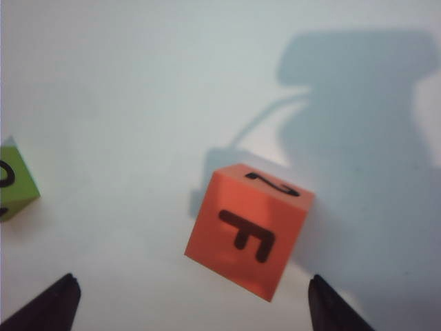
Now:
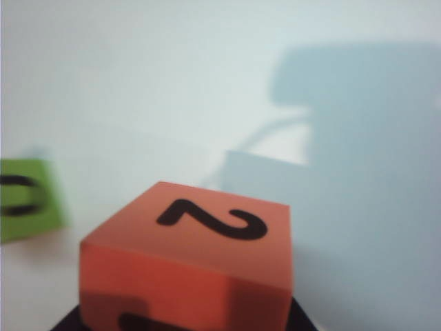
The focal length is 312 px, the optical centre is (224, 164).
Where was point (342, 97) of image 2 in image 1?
[213, 23]
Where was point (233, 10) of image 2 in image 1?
out of view
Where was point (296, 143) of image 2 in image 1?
[192, 71]
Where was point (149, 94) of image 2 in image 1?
[74, 70]
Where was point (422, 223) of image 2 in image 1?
[296, 101]
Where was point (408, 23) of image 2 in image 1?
out of view
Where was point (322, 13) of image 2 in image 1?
out of view
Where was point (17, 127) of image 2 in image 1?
out of view
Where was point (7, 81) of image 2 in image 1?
out of view
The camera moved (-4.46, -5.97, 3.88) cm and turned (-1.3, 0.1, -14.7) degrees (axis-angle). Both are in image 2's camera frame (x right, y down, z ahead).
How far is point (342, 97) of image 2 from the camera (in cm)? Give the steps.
Match in image 1: (213, 23)
Lens distortion: small
Without the rotation = (213, 23) rotated by (1.3, -0.1, 14.7) degrees = (250, 16)
Parallax in x = 250 - 342 = -92 px
Pixels from centre = 250 - 224 = 26 px
Depth = (focal length * move right - pixels from centre * move ahead) / parallax = (312 * (-4.46) - 26 * 3.88) / (-92) = (-1391.52 - 100.88) / (-92) = -1492.4 / (-92) = 16.2 cm
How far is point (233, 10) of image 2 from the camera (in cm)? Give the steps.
Match in image 1: out of view, so can't triangulate
Depth ~ 17.5 cm
